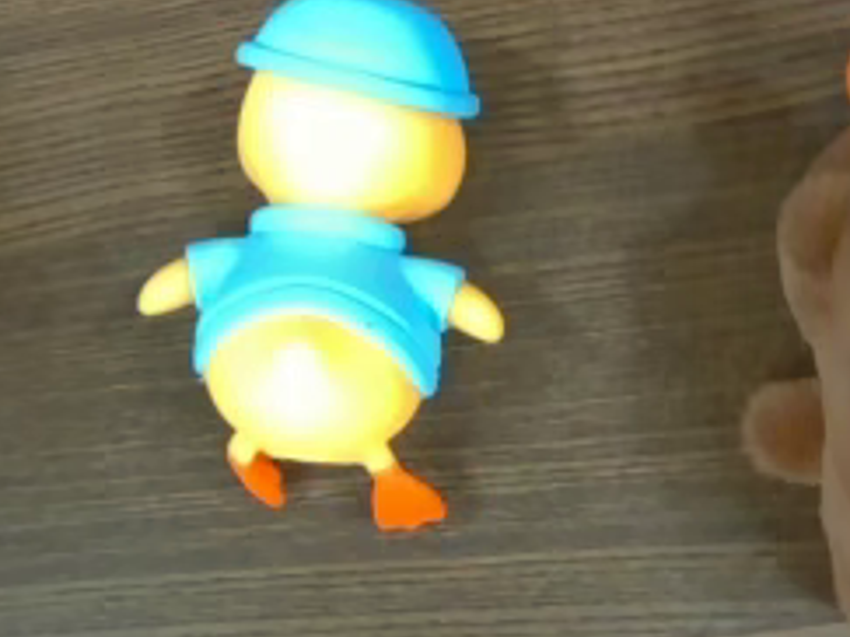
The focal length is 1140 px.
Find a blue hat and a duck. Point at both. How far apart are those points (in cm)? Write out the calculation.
Blue hat: pixel (348, 36), depth ≈ 23.6 cm
Duck: pixel (323, 309), depth ≈ 22.8 cm
Gap across the image ≈ 5.8 cm
Depth gap = 23.6 - 22.8 = 0.8 cm
Distance = √(gap across the image² + depth gap²) = √(5.8² + 0.8²) = 5.9 cm
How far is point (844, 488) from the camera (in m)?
0.22
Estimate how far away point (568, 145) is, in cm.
27.3
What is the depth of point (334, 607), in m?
0.27
